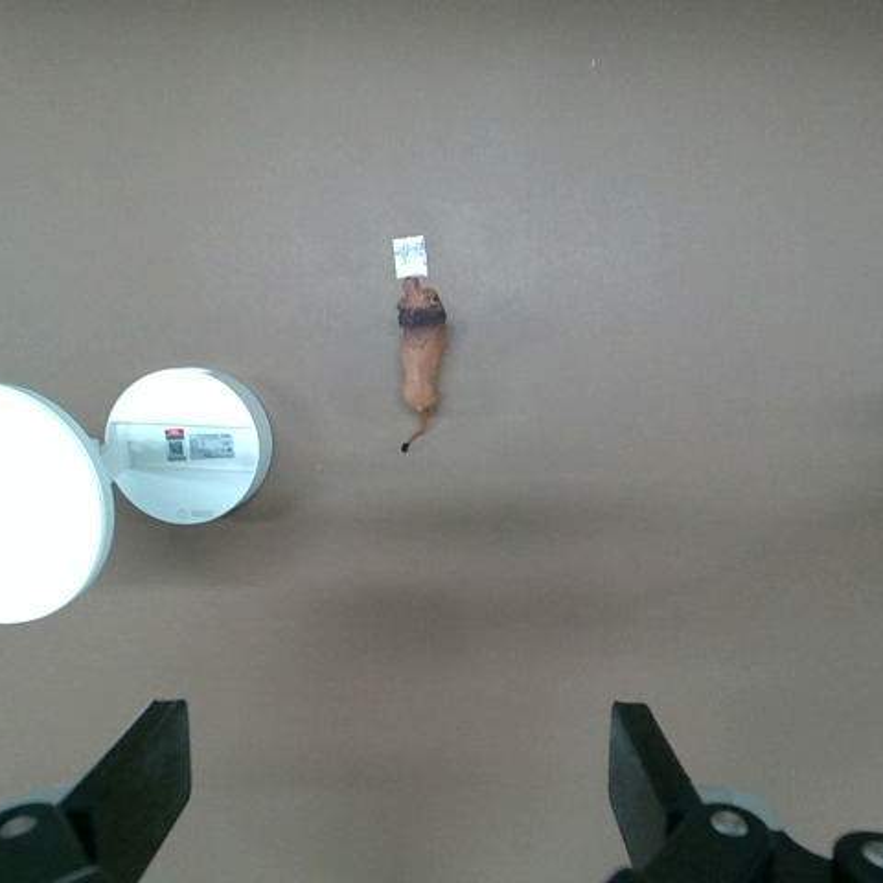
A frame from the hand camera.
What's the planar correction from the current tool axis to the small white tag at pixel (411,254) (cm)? left by 1.8 cm; up by 17.6 cm
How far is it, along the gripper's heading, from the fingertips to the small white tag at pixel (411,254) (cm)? 39.3 cm
